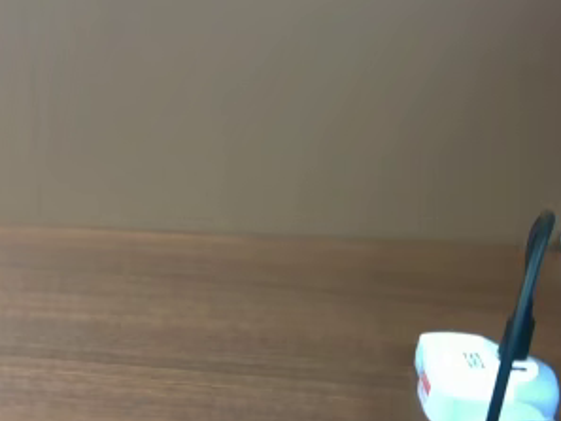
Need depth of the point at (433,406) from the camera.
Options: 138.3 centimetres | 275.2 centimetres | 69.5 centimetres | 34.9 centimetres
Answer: 34.9 centimetres
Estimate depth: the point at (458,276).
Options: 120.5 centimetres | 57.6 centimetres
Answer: 57.6 centimetres
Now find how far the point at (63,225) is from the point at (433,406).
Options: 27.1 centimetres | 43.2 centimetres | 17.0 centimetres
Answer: 43.2 centimetres
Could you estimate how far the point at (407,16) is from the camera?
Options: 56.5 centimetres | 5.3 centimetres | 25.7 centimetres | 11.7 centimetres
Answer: 56.5 centimetres
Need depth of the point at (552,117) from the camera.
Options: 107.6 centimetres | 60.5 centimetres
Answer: 60.5 centimetres
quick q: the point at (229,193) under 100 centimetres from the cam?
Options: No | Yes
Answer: Yes
